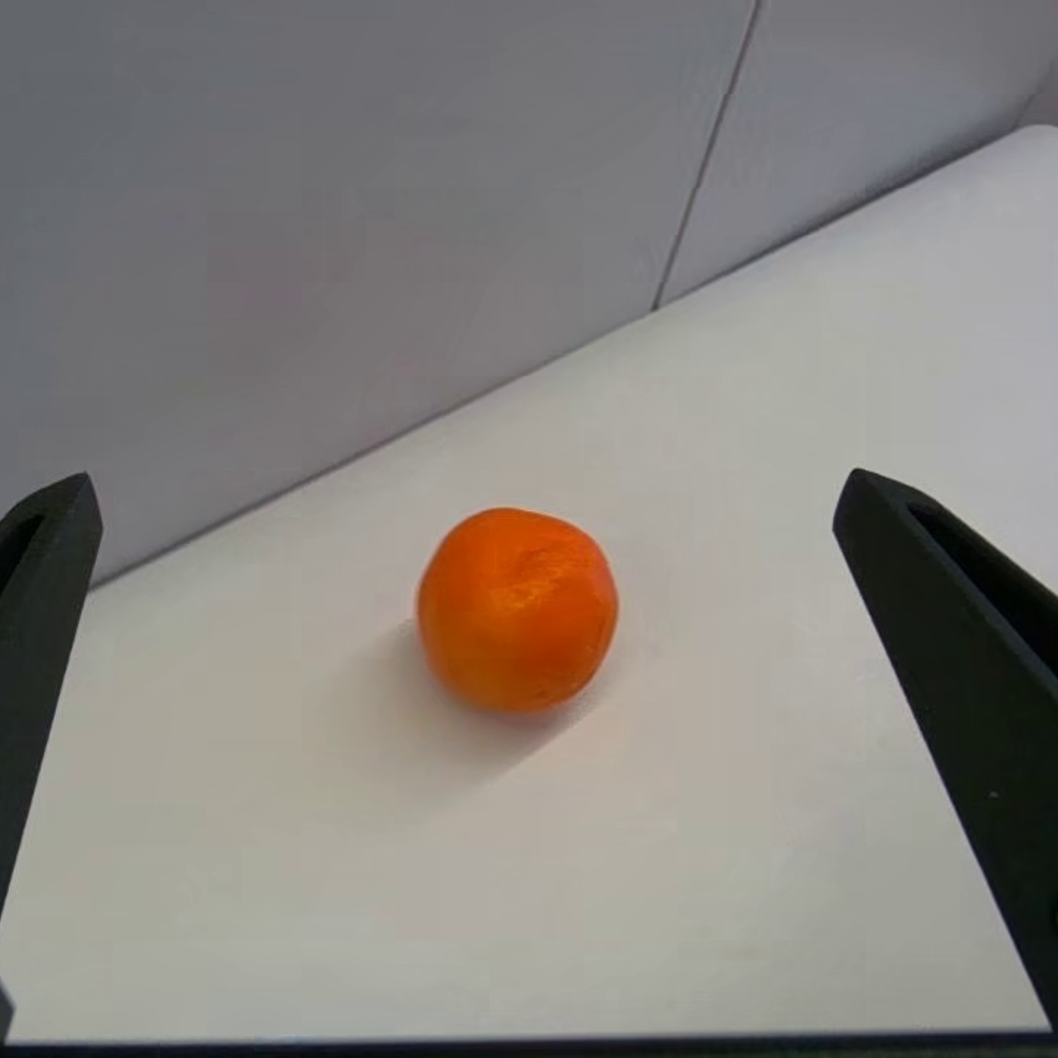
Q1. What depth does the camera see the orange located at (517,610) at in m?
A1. 0.333 metres.

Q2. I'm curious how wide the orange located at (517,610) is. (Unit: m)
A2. 0.074 metres.

